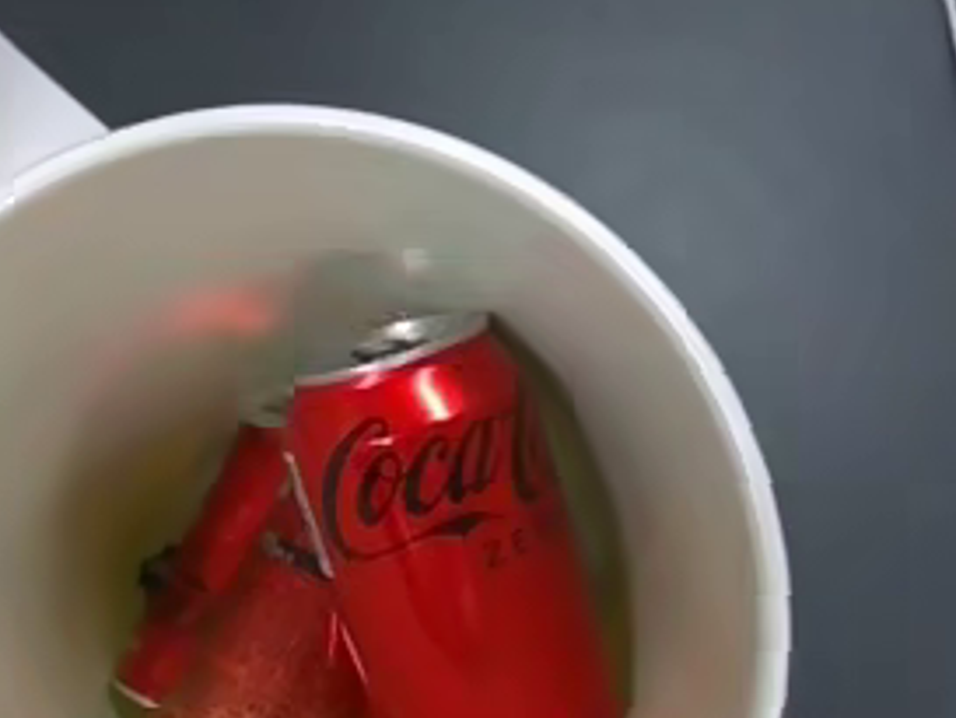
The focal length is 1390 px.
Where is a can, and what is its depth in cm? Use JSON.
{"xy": [439, 509], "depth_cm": 32.9}
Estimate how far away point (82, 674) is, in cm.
44.0
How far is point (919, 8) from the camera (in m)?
1.270
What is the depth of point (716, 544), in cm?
29.5
